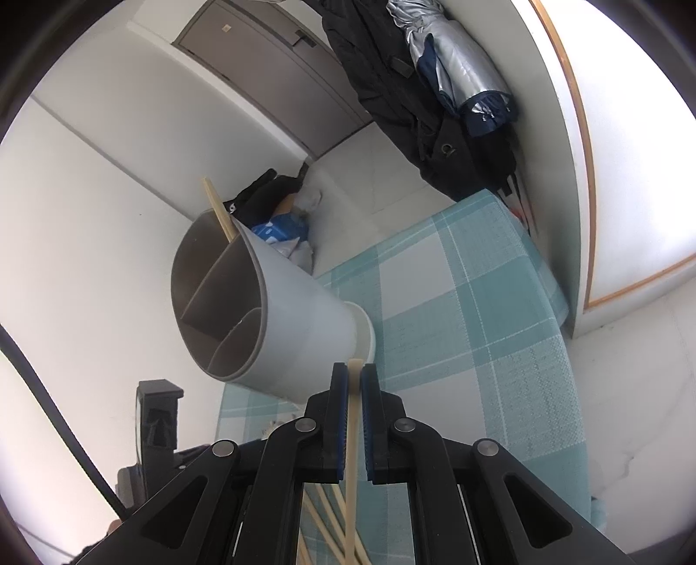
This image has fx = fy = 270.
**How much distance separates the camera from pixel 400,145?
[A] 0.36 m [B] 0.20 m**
A

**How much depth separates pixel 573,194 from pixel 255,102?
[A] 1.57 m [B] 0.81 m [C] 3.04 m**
A

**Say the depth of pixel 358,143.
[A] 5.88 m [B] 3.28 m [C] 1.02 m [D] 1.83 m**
D

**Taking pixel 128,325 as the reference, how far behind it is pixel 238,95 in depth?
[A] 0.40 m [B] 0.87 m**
B

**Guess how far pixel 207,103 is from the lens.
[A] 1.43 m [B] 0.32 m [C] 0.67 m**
A

